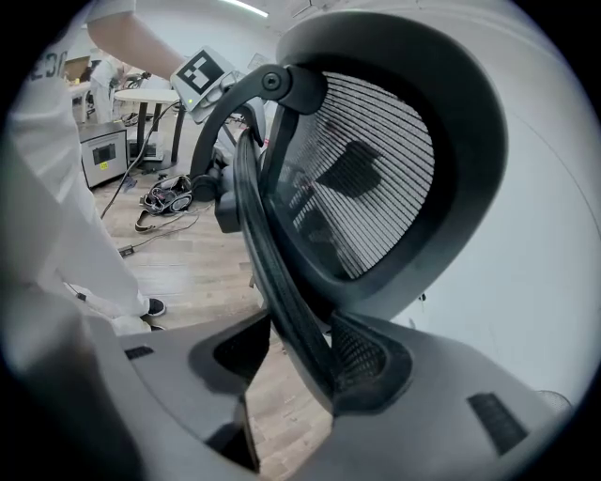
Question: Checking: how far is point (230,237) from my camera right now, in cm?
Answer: The depth is 121 cm.

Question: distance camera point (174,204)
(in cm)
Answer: Close to 93 cm.

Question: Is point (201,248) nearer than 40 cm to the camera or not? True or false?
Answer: False

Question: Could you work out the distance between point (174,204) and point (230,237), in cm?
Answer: Estimated: 57 cm.

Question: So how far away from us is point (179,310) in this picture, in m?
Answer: I'd estimate 0.66 m.

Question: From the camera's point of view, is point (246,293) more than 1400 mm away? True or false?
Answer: False

